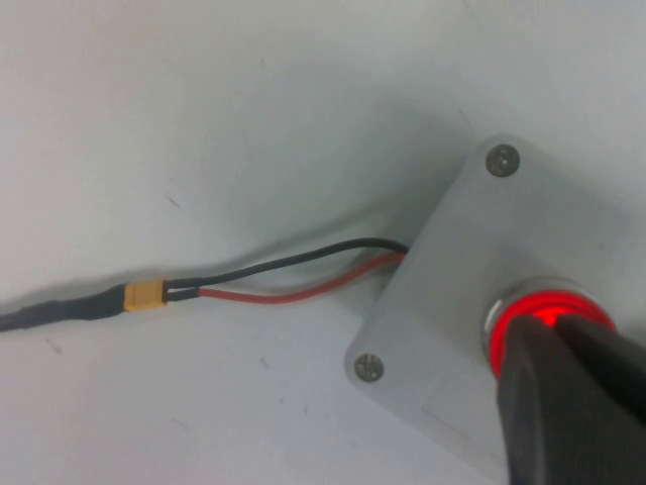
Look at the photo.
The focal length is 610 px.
Operator: Looking at this photo, what's the depth of the point at [330, 158] (cm)? Use a full sentence.
Robot: The camera depth at the point at [330, 158] is 22 cm.
Operator: Measure how far the point at [521, 374] and the point at [351, 42] are from each other. Give it in cm. Use a full sentence.
Robot: Between the point at [521, 374] and the point at [351, 42], the distance is 15 cm.
Operator: what is distance of the point at [263, 201] to the camera
Give it in cm. Use a full sentence.
Robot: The depth of the point at [263, 201] is 22 cm.
